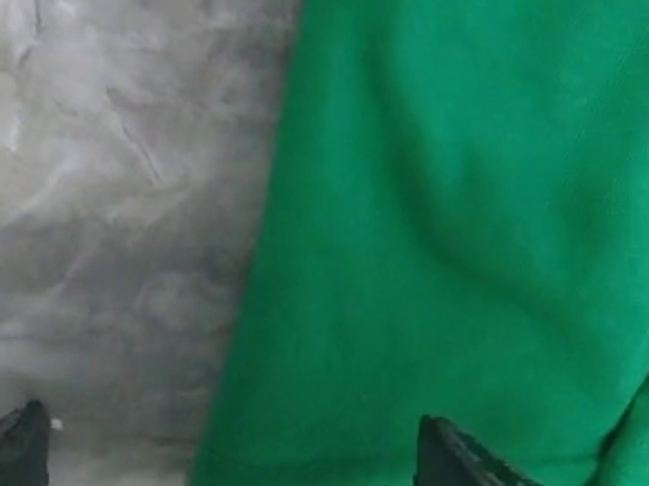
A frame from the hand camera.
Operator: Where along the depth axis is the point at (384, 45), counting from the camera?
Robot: 0.13 metres
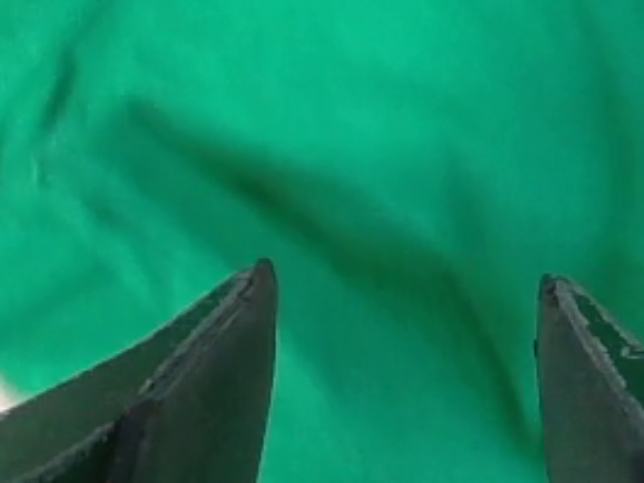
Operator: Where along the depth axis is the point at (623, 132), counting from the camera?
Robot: 0.19 metres
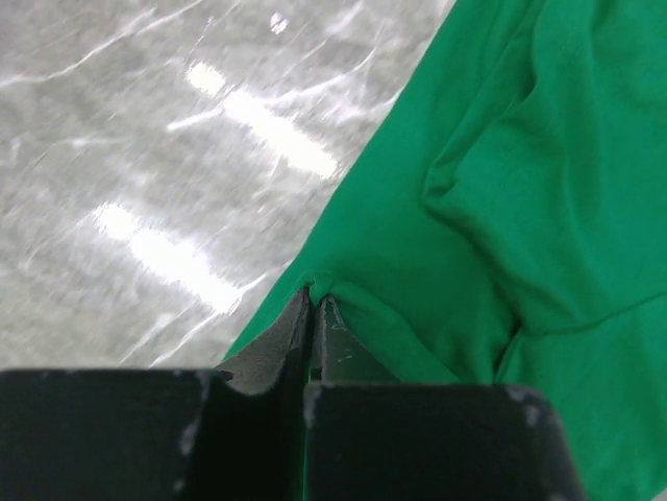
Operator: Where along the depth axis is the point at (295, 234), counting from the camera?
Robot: 0.19 metres
